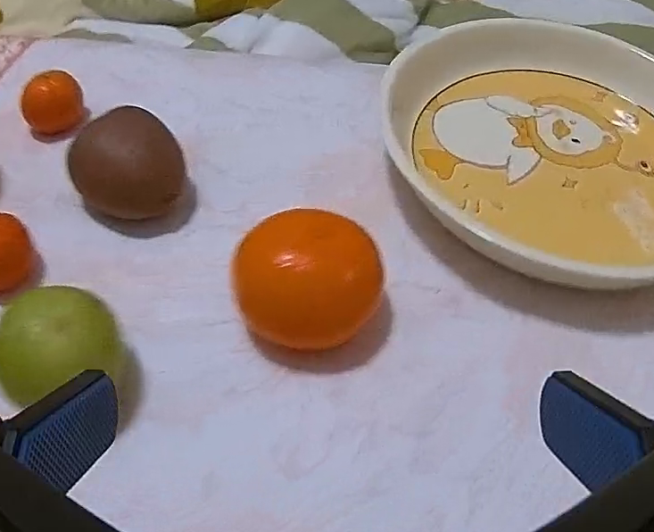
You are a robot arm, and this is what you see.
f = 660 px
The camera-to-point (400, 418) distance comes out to 25cm.
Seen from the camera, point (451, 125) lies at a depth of 35cm.
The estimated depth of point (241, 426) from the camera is 24cm.
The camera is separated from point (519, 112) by 36cm.
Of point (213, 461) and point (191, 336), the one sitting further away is point (191, 336).
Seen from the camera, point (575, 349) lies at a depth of 27cm.
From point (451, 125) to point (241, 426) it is 20cm.
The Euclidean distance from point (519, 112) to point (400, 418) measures 20cm.
